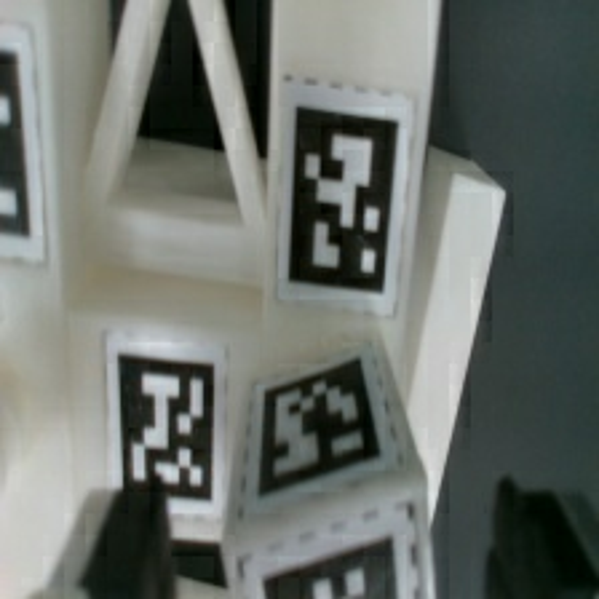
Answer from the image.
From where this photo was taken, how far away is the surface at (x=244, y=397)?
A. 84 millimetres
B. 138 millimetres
A.
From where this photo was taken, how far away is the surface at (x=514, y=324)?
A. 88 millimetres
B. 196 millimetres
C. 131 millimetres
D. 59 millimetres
B.
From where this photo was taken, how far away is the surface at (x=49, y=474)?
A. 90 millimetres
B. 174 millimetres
A.
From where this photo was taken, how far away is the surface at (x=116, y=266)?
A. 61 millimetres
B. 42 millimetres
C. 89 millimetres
C.
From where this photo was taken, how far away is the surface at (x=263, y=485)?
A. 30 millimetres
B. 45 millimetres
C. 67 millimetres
C.
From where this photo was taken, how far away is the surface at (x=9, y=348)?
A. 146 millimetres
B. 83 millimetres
B.
